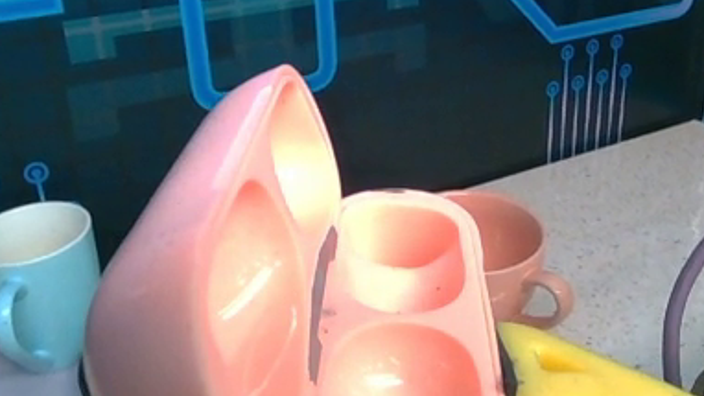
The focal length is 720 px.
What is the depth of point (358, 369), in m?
0.07
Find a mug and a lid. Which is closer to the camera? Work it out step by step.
Mug: pixel (43, 310), depth ≈ 49.1 cm
Lid: pixel (198, 328), depth ≈ 4.9 cm
Depths: 4.9 < 49.1
Answer: lid
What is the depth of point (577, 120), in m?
0.83
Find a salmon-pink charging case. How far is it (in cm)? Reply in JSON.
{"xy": [293, 337], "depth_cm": 6.9}
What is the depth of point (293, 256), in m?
0.08
